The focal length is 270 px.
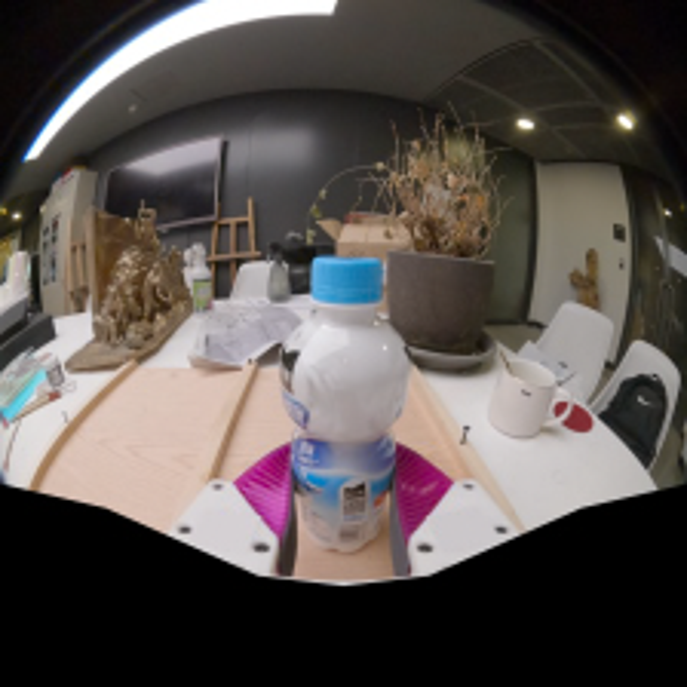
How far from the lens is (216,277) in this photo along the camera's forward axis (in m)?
2.320

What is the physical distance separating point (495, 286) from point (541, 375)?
11.193ft

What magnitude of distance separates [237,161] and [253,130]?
0.371 meters

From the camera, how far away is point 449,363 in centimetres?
43.8

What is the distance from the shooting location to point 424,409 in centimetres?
35.0

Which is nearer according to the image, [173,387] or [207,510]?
[207,510]

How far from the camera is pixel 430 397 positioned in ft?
1.169

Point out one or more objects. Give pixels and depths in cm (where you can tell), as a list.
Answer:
- dried brown plant (446,207): 45.3 cm
- large potted plant (440,231): 46.0 cm
- white mug (525,394): 26.7 cm
- clear plastic water bottle (345,406)
- light wooden table (139,430): 26.5 cm

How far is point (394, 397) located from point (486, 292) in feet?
1.410

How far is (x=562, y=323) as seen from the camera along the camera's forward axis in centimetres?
102.4

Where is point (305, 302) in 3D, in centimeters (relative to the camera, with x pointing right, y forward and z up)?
(-14.4, 94.9, 14.3)

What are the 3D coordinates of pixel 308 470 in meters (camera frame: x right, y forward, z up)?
(-0.017, 0.109, -0.058)

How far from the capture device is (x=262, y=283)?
173.4 centimetres

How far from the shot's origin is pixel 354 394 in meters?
0.091

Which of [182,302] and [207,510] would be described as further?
[182,302]

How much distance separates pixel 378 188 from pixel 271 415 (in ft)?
8.286

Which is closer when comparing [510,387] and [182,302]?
[510,387]

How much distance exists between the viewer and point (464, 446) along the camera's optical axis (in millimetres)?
262
